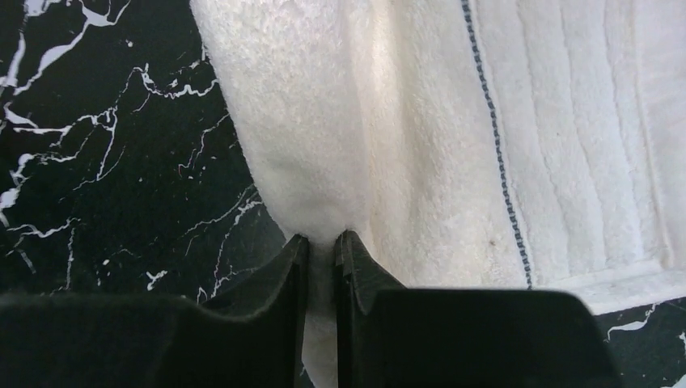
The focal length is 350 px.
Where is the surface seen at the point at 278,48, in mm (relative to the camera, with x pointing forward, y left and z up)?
(118, 22, 50)

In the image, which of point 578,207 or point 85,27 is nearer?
point 578,207

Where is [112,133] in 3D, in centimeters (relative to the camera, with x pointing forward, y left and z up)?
(18.7, 12.4, 3.4)

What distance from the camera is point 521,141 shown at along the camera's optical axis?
0.149 m

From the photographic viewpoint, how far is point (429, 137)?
152mm

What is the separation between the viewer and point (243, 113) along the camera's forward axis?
12.6cm

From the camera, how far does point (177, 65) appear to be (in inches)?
6.97

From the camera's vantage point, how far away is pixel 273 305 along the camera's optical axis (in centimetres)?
6.8

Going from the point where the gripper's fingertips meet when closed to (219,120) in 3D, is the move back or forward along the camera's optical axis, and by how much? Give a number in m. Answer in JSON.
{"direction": "forward", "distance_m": 0.027}

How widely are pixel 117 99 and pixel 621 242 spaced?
9.93 inches

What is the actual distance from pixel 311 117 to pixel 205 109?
7.8 centimetres

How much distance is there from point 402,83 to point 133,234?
16.2 centimetres

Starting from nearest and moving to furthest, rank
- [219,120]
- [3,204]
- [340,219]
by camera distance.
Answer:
1. [340,219]
2. [219,120]
3. [3,204]

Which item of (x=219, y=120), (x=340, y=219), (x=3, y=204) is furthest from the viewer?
(x=3, y=204)

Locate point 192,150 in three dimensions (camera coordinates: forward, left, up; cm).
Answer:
(18.0, 7.8, 2.4)

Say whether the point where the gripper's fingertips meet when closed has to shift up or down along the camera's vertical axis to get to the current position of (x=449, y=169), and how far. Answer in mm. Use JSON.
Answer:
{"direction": "up", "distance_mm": 29}

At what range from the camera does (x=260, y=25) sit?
0.115m

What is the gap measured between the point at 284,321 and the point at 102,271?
6.95 inches

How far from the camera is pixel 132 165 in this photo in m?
0.187

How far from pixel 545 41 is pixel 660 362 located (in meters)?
0.150

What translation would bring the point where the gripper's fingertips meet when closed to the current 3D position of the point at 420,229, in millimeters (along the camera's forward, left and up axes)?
(9, -43, 3)

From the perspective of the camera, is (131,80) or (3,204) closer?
(131,80)

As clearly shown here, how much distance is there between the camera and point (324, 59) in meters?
0.121

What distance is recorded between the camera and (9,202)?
0.661 feet

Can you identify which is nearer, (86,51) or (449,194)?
(449,194)

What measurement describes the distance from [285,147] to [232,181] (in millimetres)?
61

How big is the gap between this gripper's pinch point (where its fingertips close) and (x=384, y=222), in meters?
0.030
